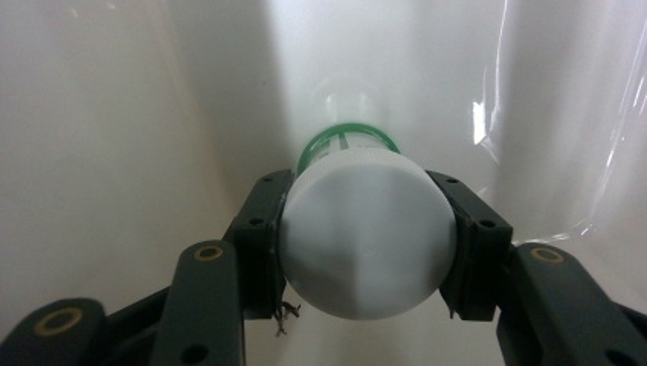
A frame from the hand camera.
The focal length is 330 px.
**How far is pixel 160,284 to pixel 399,331 in centimeters? A rough figure will do. Just the number.**
13

**How far is pixel 337,235 to pixel 551,49 in centimeters? A rough figure will do. Just the number.**
10

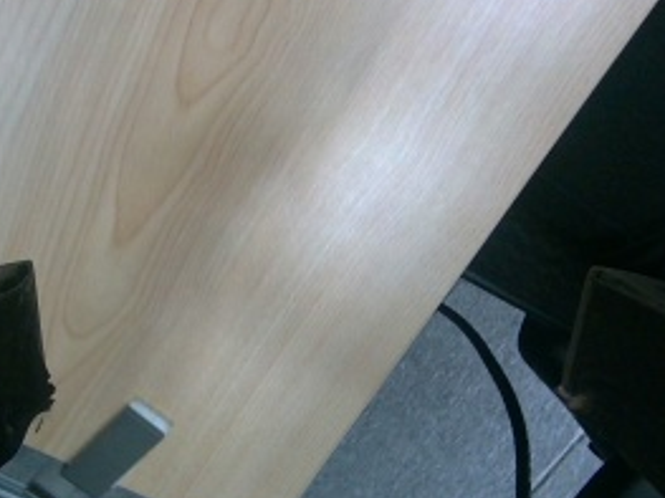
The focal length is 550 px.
**How far is pixel 335,446 to pixel 362,223 in centimeters? A rough figure will do. Just the number.**
10

**How far is pixel 415,494 to pixel 11,49 in centimeters? A rough figure will do. Just the number.**
92

